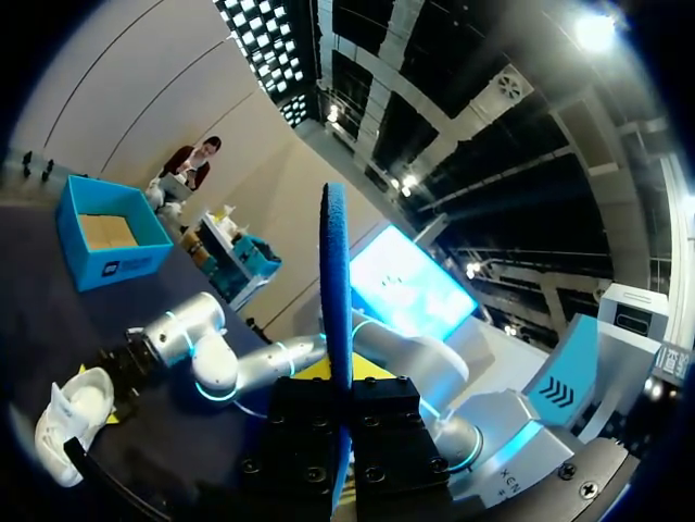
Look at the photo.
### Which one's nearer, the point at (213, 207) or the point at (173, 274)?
point at (173, 274)

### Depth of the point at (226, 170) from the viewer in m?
2.16

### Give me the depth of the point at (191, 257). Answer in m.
1.58

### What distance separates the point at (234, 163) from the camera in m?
2.16

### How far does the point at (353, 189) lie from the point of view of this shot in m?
2.29

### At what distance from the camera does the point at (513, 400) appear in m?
0.34

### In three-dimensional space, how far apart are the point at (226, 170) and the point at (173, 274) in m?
1.94

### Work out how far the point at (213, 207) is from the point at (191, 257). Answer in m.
1.02

